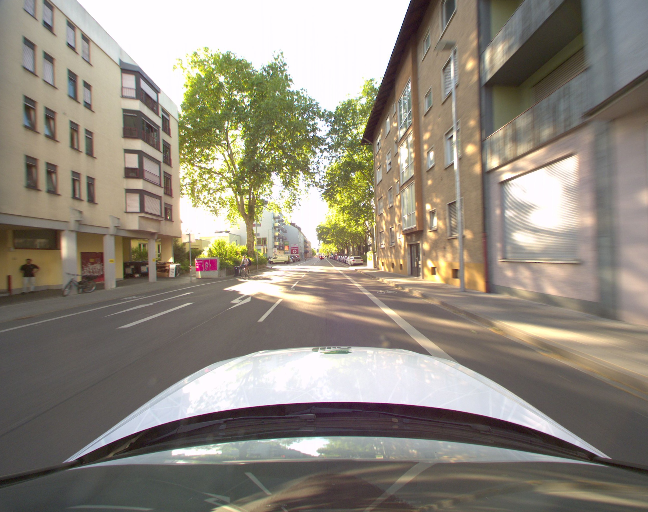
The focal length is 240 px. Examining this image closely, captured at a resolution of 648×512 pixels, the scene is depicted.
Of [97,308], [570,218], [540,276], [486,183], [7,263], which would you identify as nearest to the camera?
[570,218]

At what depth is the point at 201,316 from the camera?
6315 mm

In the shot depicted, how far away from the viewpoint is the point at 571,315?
16.0 ft

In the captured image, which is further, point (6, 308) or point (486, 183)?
point (6, 308)

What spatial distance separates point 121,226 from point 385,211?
18.7m

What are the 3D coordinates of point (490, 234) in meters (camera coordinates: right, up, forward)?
(5.24, 0.64, 7.86)

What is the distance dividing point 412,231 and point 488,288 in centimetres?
632

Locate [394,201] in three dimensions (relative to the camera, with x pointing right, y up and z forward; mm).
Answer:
(4753, 3829, 17578)

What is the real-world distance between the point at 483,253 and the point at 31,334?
40.1 ft

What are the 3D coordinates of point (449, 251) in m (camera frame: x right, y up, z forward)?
(5.13, 0.11, 10.32)

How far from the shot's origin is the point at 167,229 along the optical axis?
20.5 m

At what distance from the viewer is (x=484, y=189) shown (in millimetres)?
7908

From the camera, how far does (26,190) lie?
10.7 meters

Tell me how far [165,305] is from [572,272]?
37.9 feet

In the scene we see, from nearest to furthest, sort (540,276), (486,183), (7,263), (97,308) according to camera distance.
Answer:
(540,276) → (486,183) → (97,308) → (7,263)

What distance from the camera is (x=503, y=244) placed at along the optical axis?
7.45 metres

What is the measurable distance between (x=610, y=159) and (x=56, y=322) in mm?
13421

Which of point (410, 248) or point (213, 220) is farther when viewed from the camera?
point (213, 220)

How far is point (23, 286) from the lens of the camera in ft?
42.5

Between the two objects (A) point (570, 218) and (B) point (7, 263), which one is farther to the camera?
(B) point (7, 263)

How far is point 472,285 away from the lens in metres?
8.79

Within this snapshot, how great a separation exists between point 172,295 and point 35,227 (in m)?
8.19

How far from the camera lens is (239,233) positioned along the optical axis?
230 ft
